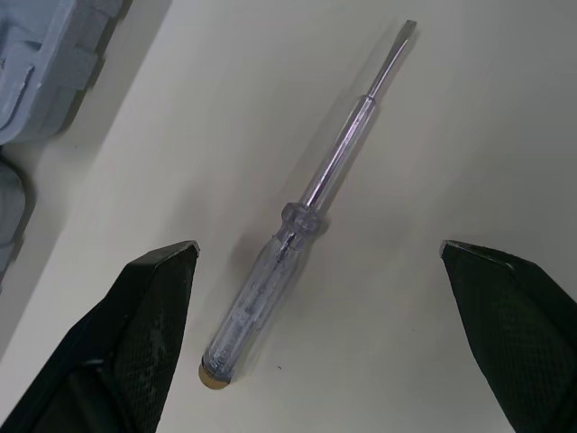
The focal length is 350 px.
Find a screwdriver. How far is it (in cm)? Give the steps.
Position in the image: (273, 275)
Edges: (211, 387), (414, 21)
Size in the image = sqrt((414 - 211)**2 + (387 - 21)**2) = 419 px
True size ~ 13.1 cm
Distance = focal length * true size / size in the image = 350 * 13.1 / 419 = 10.9 cm
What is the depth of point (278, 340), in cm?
12.4
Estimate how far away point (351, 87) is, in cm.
10.8
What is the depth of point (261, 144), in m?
0.115
